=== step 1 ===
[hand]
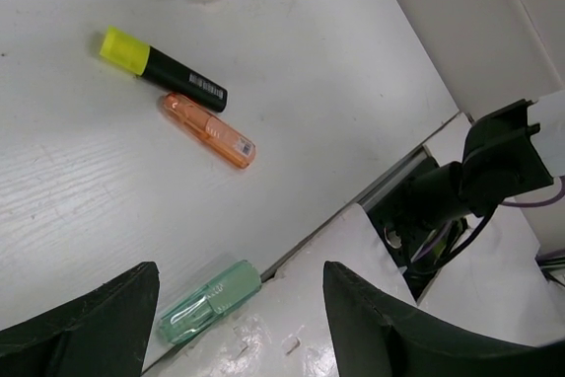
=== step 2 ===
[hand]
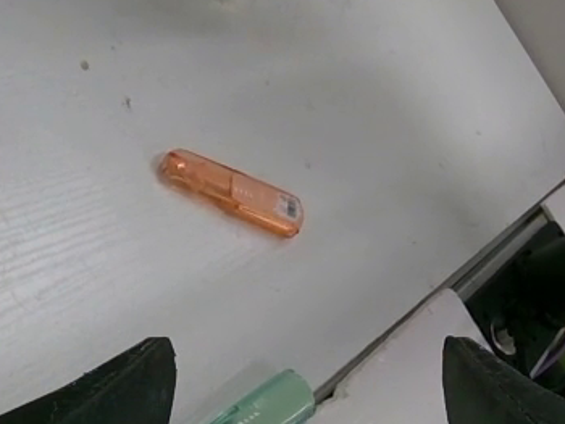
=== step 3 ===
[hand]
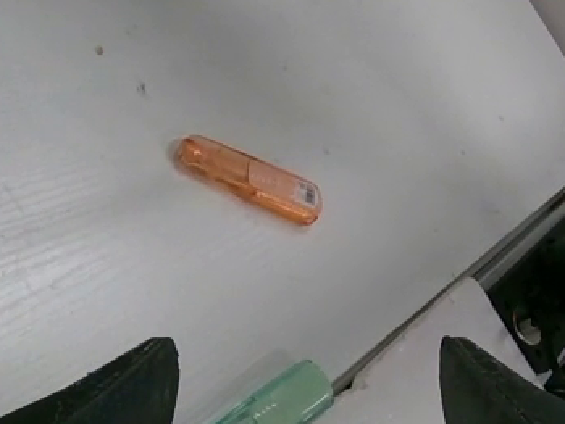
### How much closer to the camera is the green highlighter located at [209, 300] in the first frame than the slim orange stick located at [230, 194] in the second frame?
7.7 cm.

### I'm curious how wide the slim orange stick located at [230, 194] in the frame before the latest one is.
2.3 cm.

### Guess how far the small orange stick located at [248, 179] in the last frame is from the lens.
33.4 cm.

